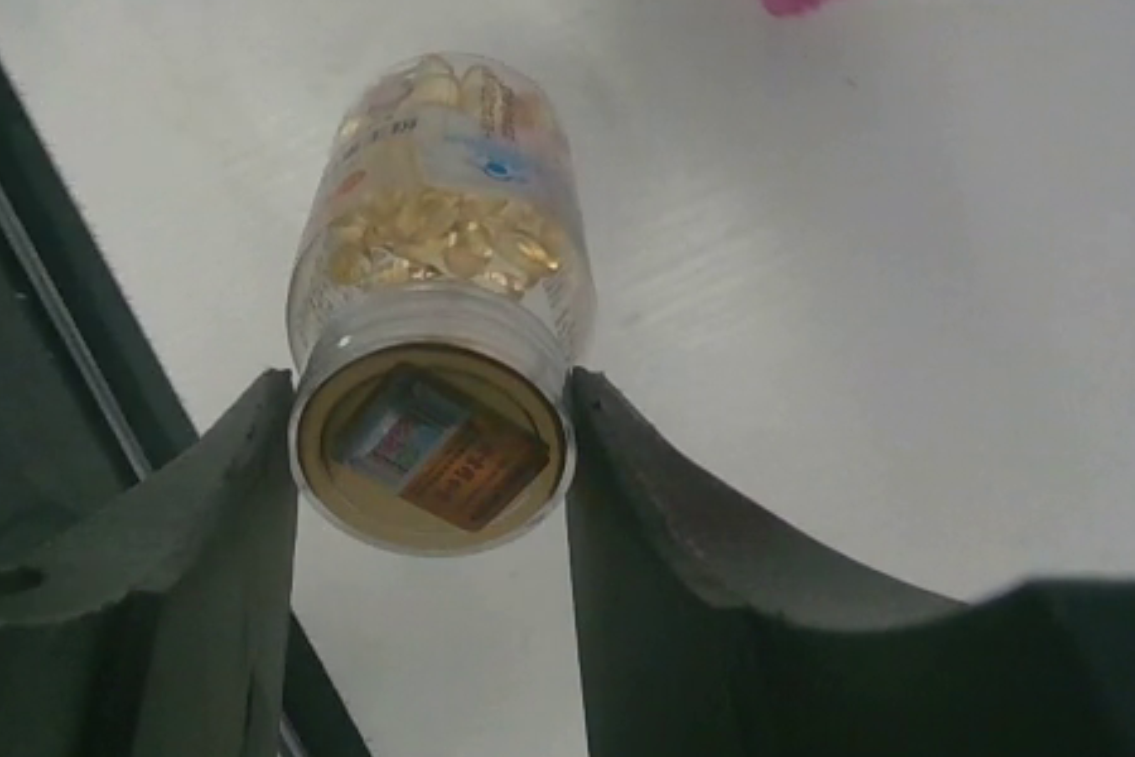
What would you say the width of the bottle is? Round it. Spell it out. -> Five centimetres
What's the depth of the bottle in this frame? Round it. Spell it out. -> Thirteen centimetres
